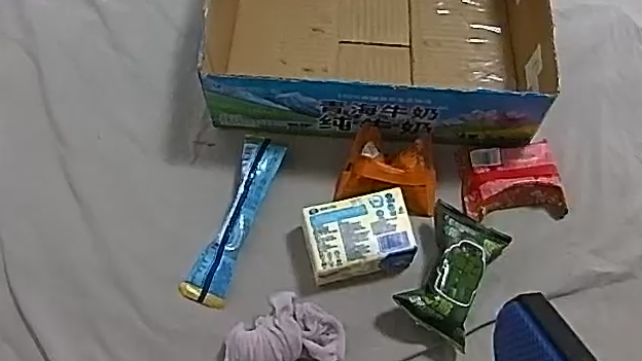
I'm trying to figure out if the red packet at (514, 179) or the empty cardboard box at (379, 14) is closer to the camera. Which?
red packet
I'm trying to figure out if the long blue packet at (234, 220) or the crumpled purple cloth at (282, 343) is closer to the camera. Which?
crumpled purple cloth
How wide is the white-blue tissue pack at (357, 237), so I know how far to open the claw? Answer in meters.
0.094
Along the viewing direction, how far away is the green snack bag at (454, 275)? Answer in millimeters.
495
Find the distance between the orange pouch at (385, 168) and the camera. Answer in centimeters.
56.0
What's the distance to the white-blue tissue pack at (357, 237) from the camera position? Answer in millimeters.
524
